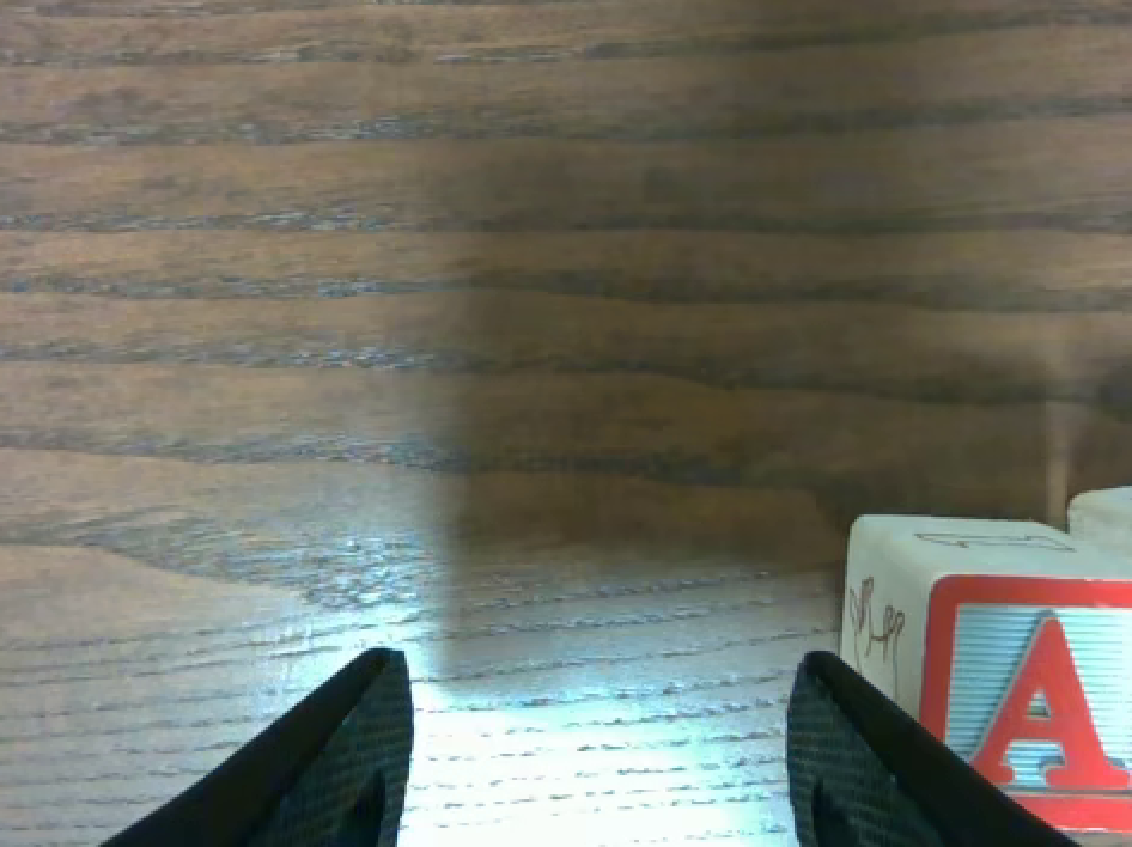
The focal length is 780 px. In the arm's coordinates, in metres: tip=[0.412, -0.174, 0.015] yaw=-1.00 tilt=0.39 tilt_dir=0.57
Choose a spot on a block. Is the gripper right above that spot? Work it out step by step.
Block: at (1030, 680)
Spot straight below the gripper: (586, 627)
Error right in the picture ≈ 0.050 m
Error up in the picture ≈ 0.004 m
Picture right, in the arm's axes = (cos(yaw), sin(yaw)) = (cos(-1.00), sin(-1.00)) = (0.540, -0.841)
Picture up, in the arm's axes = (-sin(yaw), cos(yaw)) = (0.841, 0.540)
Move = error right * picture right + error up * picture up = 0.050 * (0.540, -0.841) + 0.004 * (0.841, 0.540) = (0.030, -0.040) m
Goal = tip + move = (0.412, -0.174) + (0.030, -0.040) = (0.442, -0.214) m
Distance to move = sqrt(0.030^2 + (-0.040)^2) = 0.050 m
Lined up (within 0.02 m)? 0.050 >= 0.02, so no
